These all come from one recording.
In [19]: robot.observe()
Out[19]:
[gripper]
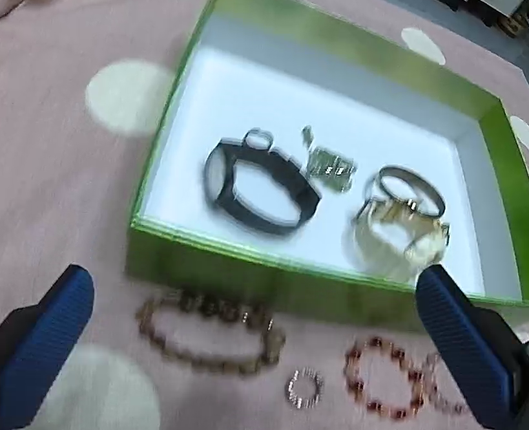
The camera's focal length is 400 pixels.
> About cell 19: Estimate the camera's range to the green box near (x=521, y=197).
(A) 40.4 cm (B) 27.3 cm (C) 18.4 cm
B
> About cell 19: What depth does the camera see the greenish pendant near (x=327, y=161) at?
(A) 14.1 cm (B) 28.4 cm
B
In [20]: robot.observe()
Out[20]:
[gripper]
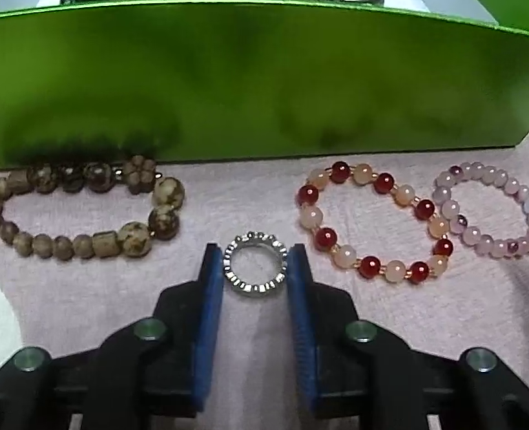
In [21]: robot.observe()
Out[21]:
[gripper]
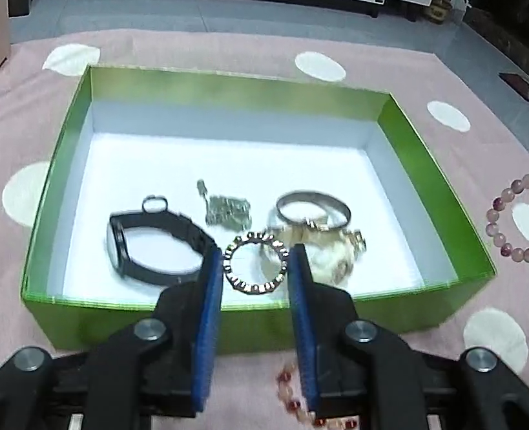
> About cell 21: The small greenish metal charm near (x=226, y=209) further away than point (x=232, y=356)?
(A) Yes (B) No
A
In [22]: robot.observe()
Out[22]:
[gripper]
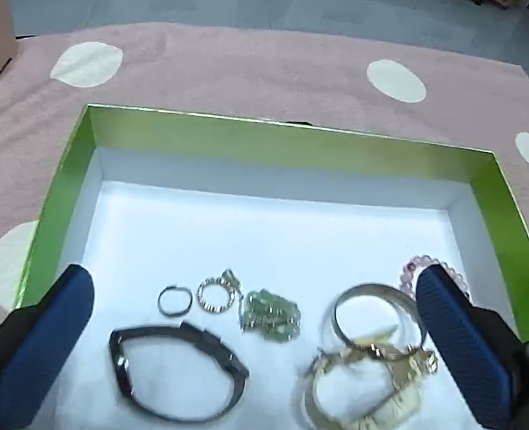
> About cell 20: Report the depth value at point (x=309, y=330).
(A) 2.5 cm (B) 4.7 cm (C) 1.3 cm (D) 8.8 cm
D
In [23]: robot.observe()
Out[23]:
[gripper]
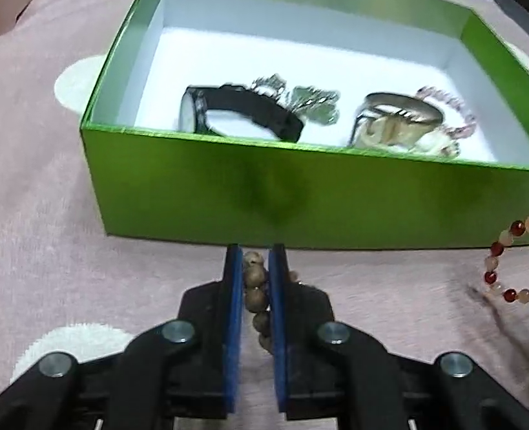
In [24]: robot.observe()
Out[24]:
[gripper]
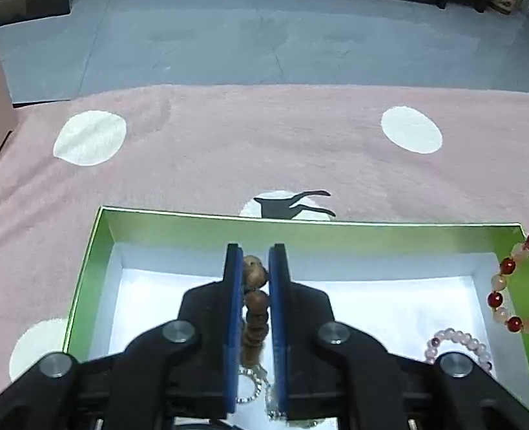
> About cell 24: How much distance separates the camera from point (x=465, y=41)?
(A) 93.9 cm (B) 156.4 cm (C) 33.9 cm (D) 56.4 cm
B
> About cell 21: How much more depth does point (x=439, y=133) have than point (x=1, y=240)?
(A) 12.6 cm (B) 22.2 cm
B
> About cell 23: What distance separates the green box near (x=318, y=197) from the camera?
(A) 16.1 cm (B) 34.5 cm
A
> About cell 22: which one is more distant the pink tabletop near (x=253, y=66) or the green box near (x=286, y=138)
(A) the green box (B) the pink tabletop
B
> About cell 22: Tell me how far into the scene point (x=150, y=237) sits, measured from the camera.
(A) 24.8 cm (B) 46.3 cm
A
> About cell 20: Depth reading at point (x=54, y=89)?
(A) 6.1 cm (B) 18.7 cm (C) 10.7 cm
C
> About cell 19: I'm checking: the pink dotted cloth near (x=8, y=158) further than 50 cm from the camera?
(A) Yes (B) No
B
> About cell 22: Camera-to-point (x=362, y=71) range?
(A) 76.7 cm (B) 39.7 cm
B
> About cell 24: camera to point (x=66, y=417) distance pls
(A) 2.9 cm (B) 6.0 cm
B
